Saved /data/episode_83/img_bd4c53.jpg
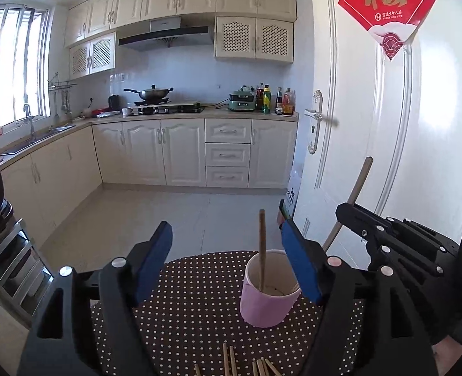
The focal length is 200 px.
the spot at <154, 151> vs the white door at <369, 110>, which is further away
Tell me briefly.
Probably the spot at <154, 151>.
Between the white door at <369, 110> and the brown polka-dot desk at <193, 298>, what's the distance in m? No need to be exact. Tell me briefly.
Close to 0.6 metres.
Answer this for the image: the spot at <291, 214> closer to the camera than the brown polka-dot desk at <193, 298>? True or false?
False
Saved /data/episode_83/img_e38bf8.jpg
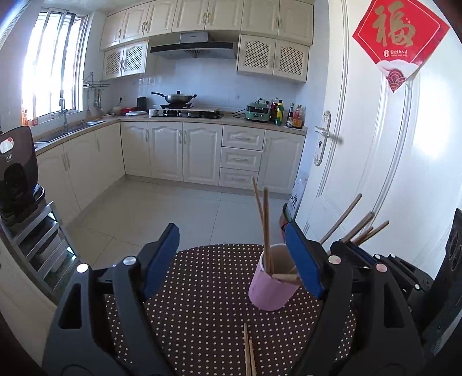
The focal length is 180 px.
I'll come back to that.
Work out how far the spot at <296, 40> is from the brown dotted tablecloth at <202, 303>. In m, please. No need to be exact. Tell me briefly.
Around 2.1 metres, point to point.
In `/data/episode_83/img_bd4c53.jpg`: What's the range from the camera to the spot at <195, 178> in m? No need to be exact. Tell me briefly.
Somewhere near 1.8 metres.
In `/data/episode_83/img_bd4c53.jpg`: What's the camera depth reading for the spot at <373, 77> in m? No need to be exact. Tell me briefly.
Looks like 0.3 metres.
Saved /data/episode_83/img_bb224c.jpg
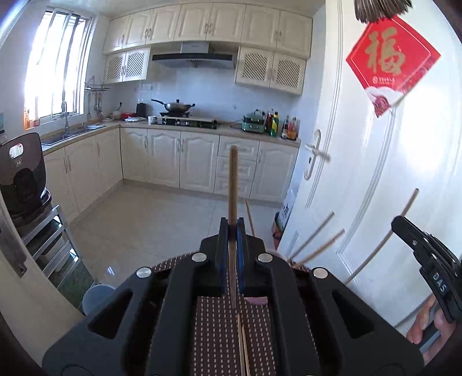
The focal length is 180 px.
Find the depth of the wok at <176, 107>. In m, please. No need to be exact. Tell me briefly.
About 1.8 metres.
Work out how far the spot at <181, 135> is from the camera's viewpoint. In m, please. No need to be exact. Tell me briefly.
It's roughly 1.7 metres from the lens.
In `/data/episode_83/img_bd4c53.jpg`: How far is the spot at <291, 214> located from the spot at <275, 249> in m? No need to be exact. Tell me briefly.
It comes to 0.3 metres.
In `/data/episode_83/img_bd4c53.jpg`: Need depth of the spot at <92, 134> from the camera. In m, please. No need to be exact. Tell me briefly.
The depth is 1.6 metres.
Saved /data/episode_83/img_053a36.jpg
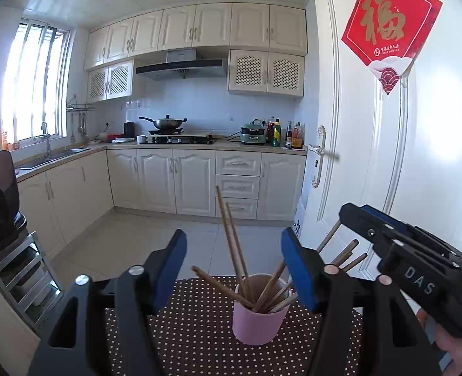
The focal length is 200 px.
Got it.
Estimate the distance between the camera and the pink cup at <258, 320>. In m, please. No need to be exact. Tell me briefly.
Depth: 0.2 metres.
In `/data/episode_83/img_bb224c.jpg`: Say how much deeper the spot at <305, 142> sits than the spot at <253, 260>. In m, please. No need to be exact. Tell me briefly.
The spot at <305, 142> is farther by 1.5 metres.
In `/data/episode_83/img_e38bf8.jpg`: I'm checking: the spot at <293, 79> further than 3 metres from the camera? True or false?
False
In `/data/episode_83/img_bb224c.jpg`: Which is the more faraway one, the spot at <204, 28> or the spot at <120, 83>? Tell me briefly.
That's the spot at <120, 83>.
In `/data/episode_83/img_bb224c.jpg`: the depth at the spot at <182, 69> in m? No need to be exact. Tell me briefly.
1.8 metres or so.
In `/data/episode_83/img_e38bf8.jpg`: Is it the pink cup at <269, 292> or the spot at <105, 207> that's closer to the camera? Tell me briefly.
The pink cup at <269, 292>.
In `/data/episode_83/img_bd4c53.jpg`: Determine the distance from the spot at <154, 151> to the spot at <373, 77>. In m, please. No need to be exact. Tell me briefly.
Looks like 1.7 metres.
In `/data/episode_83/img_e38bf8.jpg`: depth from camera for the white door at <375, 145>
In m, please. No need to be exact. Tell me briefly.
0.4 metres, roughly.
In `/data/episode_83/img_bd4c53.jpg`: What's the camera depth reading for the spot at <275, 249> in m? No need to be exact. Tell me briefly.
I'd say 1.3 metres.
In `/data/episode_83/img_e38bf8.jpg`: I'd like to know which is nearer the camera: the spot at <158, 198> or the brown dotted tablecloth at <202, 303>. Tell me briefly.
The brown dotted tablecloth at <202, 303> is in front.
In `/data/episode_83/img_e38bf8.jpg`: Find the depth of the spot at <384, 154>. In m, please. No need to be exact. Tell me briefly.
Its depth is about 0.4 metres.
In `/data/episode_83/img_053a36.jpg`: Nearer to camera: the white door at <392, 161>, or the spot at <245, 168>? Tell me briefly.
That would be the white door at <392, 161>.
